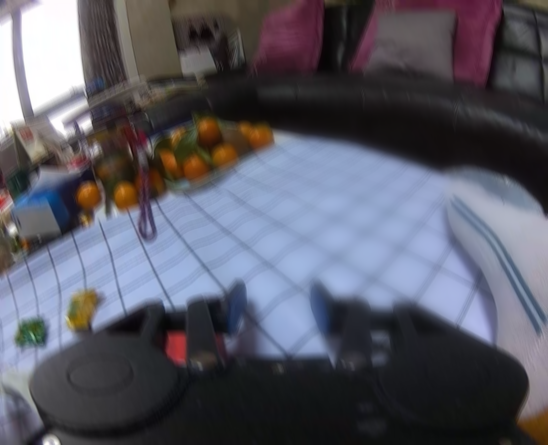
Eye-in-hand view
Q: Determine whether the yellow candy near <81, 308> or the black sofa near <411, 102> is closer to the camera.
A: The yellow candy
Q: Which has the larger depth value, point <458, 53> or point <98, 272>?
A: Point <458, 53>
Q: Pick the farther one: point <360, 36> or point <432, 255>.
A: Point <360, 36>
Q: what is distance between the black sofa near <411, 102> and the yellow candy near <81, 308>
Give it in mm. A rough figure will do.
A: 685mm
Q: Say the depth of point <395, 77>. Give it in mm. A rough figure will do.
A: 612mm
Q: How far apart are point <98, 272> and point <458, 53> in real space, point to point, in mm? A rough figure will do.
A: 1129mm
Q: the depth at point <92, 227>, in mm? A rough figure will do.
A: 246mm
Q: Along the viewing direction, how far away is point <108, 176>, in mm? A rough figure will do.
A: 328mm
